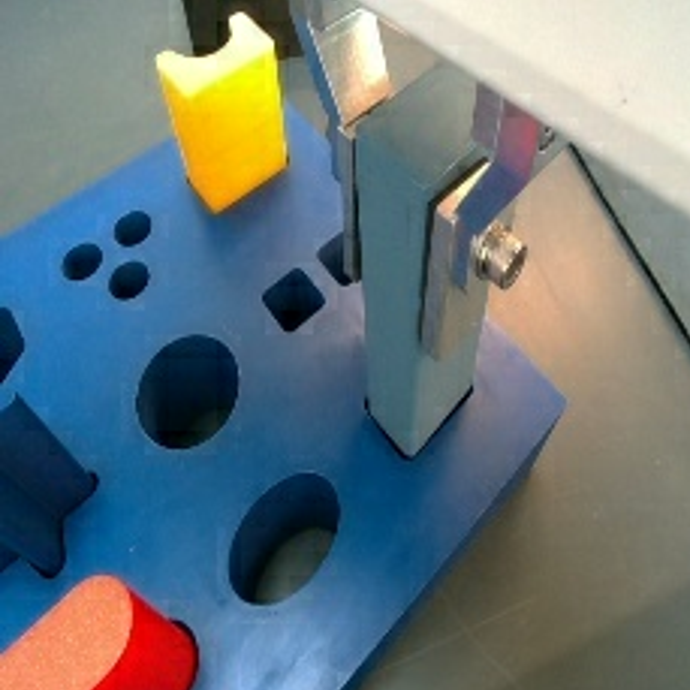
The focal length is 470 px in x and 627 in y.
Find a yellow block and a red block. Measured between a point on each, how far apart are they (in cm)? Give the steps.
Yellow block: pixel (227, 112), depth ≈ 22.0 cm
Red block: pixel (94, 676), depth ≈ 11.1 cm
Difference in the image plane ≈ 14.8 cm
Depth difference = 22.0 − 11.1 = 10.9 cm
Distance = √(difference in the image plane² + depth difference²) = √(14.8² + 10.9²) = 18.4 cm
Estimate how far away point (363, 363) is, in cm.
21.0
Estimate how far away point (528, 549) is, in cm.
23.0
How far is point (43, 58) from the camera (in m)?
0.375
